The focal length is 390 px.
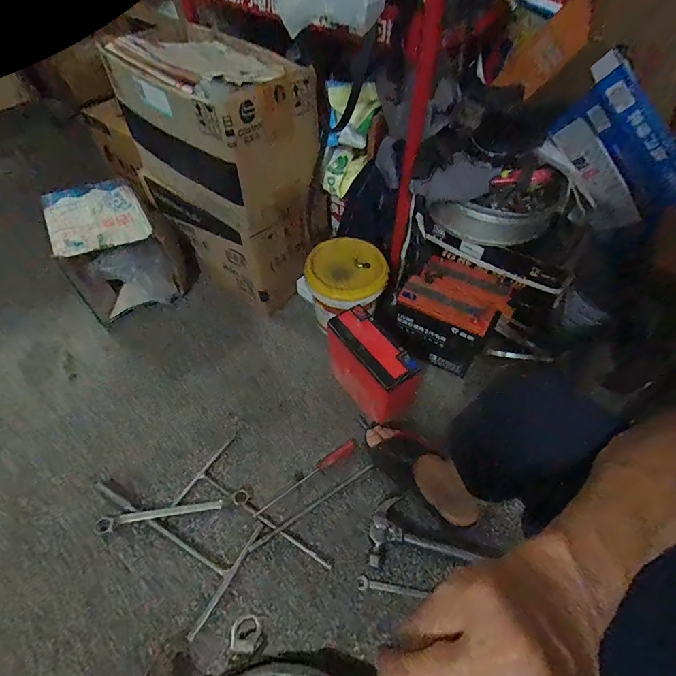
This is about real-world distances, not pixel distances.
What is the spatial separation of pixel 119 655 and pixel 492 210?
3.096ft

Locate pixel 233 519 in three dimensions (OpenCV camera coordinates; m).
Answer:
(-0.182, 0.317, 0.668)

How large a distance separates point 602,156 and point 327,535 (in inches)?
31.74

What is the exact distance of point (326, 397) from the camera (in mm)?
831

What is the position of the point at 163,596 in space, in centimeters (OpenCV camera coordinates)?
(-27.6, 40.9, 60.7)

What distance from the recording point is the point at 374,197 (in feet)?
2.76

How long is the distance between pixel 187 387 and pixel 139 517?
270mm

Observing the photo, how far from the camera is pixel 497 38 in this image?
2.171ft

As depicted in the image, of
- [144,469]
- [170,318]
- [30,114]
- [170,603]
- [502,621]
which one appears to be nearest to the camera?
[502,621]

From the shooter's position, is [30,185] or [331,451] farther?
[30,185]

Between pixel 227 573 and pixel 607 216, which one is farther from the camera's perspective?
pixel 607 216

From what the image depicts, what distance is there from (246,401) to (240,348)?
0.501 ft

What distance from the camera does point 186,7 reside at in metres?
0.93

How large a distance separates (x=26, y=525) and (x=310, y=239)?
78.8 centimetres

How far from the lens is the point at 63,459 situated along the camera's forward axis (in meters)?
0.75

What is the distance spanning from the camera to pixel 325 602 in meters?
0.60

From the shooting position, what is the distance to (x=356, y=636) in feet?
1.90

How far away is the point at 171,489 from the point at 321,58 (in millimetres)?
824

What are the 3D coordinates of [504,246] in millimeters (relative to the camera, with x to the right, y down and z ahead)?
(327, -179, 764)

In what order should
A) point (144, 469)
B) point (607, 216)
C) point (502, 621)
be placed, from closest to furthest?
point (502, 621)
point (144, 469)
point (607, 216)

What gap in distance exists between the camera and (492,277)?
81.1cm

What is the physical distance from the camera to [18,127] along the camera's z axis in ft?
4.73
